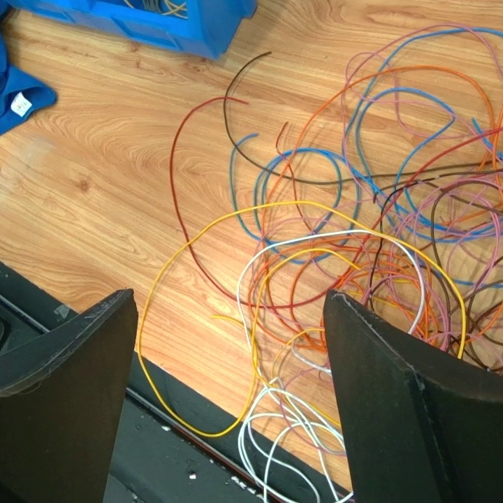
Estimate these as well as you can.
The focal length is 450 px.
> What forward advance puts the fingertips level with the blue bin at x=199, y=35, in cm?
30.6
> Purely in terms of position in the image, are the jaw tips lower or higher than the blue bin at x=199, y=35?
lower
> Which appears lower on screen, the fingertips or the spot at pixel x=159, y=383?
the spot at pixel x=159, y=383
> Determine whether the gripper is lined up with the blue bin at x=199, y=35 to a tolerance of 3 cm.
no
